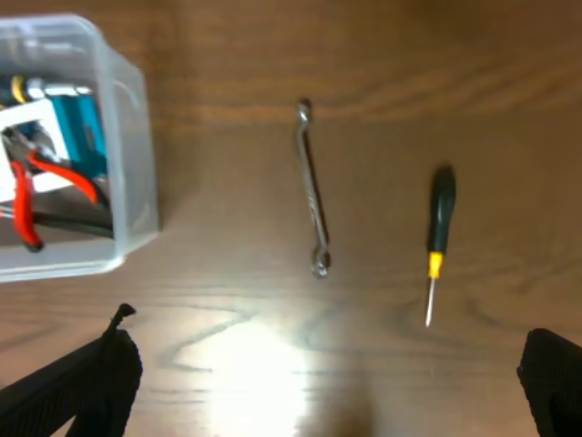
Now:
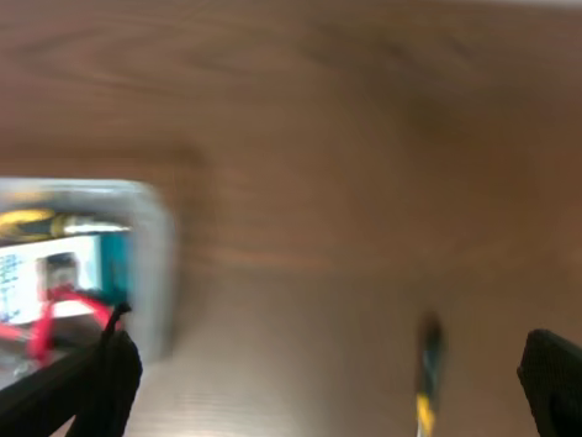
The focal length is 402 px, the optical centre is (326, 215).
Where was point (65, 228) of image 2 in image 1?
[28, 92]
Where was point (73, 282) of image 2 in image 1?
[45, 152]
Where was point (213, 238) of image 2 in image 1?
[195, 96]
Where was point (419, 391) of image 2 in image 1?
[433, 249]
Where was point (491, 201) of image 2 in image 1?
[516, 30]
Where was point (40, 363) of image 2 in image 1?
[30, 239]
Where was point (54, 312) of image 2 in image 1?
[32, 187]
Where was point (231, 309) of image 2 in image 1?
[223, 173]
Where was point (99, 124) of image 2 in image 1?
out of view
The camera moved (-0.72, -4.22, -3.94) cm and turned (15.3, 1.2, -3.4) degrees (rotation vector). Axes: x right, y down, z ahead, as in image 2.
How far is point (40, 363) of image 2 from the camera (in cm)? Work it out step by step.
Match in image 1: (30, 239)
Lens distortion: small
Corrected for the turn = (30, 239) rotated by (-15.3, -1.2, 3.4) degrees = (-2, 333)
Disparity in x = -2 - 40 = -42 px
Pixels from centre = -2 - 326 = -328 px
Depth = (focal length * move right - pixels from centre * move ahead) / disparity = (402 * (-0.72) - (-328) * (-3.94)) / (-42) = (-289.44 - 1292.32) / (-42) = -1581.76 / (-42) = 37.7 cm
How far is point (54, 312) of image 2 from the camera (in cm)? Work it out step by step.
Match in image 1: (32, 187)
Lens distortion: small
Corrected for the turn = (32, 187) rotated by (-15.3, -1.2, 3.4) degrees = (14, 277)
Disparity in x = 14 - 54 = -40 px
Pixels from centre = 14 - 326 = -312 px
Depth = (focal length * move right - pixels from centre * move ahead) / disparity = (402 * (-0.72) - (-312) * (-3.94)) / (-40) = (-289.44 - 1229.28) / (-40) = -1518.72 / (-40) = 38.0 cm
